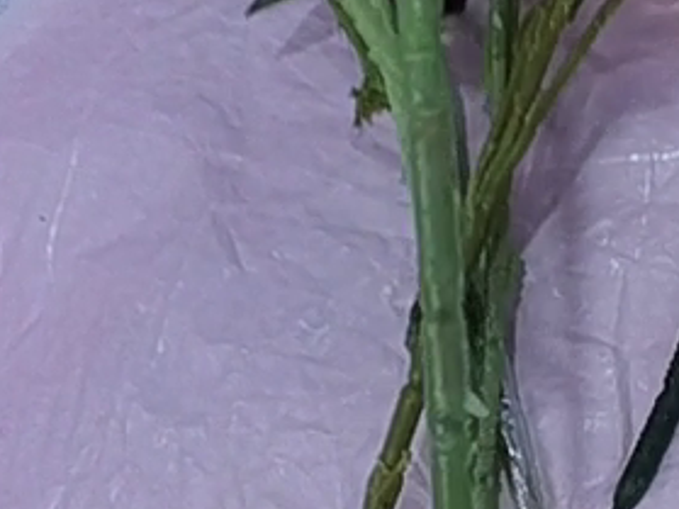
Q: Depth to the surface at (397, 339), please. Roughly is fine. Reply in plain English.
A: Roughly 208mm.
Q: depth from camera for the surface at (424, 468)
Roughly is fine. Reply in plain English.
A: I'd estimate 195mm.
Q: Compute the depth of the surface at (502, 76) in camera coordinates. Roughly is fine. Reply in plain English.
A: Its depth is about 201mm.
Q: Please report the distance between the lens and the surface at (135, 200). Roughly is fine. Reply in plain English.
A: Approximately 254mm.
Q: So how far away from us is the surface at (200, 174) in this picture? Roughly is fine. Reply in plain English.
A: 247mm from the camera.
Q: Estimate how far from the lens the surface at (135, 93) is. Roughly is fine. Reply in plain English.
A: Depth: 267mm.
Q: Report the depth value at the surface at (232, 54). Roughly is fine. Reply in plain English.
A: Roughly 258mm.
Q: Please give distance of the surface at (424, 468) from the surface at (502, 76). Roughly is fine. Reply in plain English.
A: They're about 99mm apart.
